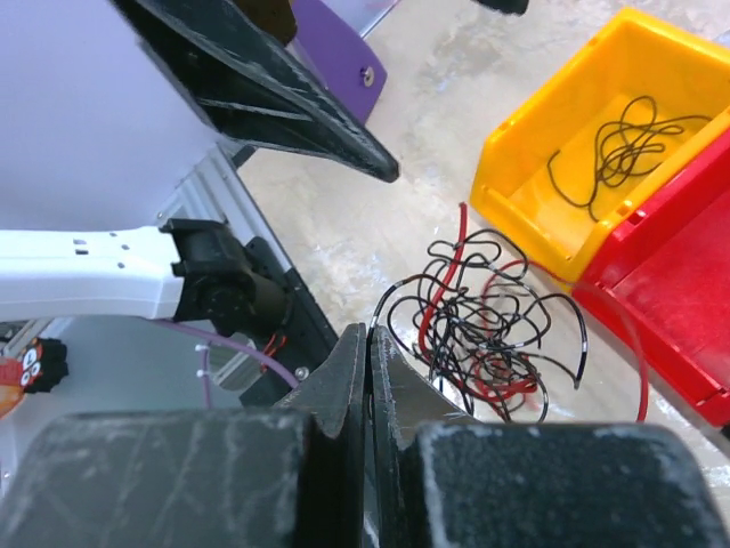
- pixel <463, 349> camera range: 383mm
- pixel <333, 135> to pixel <464, 403> straight line: 275mm
- pixel <95, 407>–pixel <136, 468> distance: 671mm
- pixel <463, 349> to pixel <171, 220> straight line: 273mm
- pixel <501, 283> depth (from camera): 392mm
- pixel <95, 407> depth: 583mm
- farther one between pixel <464, 403> and pixel <136, 468>: pixel <464, 403>
